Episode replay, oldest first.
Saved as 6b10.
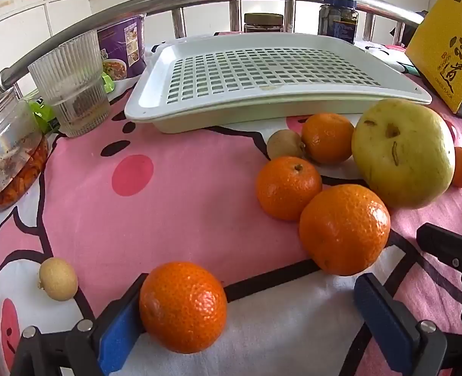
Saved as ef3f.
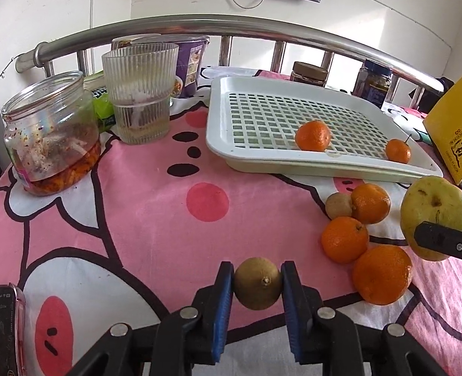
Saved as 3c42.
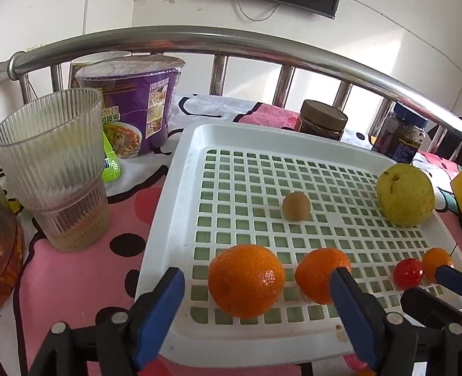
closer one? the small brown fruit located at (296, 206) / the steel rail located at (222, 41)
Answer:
The small brown fruit
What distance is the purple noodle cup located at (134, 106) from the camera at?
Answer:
About 22 centimetres
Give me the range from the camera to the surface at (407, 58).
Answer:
About 115 centimetres
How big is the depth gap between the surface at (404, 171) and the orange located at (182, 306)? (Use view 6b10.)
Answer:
About 2 centimetres
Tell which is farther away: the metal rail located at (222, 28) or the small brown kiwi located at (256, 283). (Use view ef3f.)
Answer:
The metal rail
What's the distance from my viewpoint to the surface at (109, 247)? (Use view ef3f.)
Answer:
About 15 centimetres
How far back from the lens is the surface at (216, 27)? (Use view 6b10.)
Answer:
About 131 centimetres
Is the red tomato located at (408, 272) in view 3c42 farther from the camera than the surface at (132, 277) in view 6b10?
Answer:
Yes
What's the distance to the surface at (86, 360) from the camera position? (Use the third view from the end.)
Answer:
About 5 centimetres
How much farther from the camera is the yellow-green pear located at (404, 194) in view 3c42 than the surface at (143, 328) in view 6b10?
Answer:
10 centimetres
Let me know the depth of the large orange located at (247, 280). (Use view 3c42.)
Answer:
About 11 centimetres
